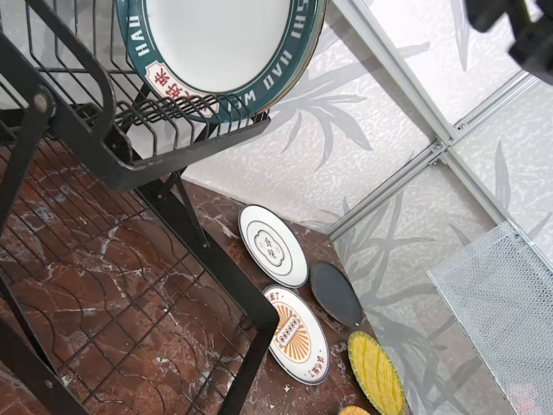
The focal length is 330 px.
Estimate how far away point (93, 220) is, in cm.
45.9
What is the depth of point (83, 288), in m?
0.395
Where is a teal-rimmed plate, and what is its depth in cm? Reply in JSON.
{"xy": [221, 24], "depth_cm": 34.3}
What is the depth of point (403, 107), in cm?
73.6
